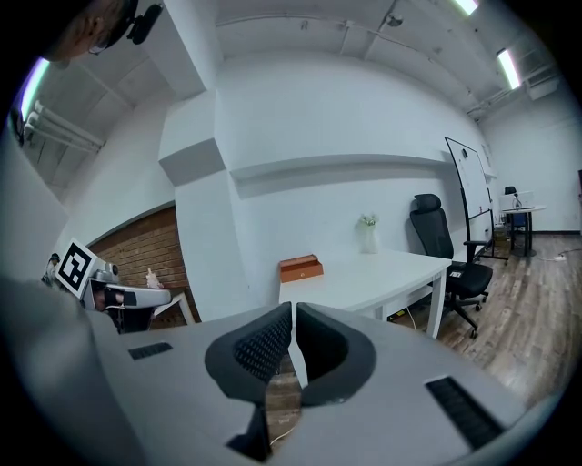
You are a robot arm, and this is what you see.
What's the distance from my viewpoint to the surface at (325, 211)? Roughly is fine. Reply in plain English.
The camera's distance to the surface at (325, 211) comes out to 44 in.
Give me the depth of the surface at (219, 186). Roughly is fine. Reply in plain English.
In camera coordinates, the surface at (219, 186) has a depth of 32 in.
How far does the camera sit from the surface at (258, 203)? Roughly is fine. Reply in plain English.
The distance between the lens and the surface at (258, 203) is 42 in.
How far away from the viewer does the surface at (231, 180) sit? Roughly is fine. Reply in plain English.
The estimated depth of the surface at (231, 180) from the camera is 35 in.
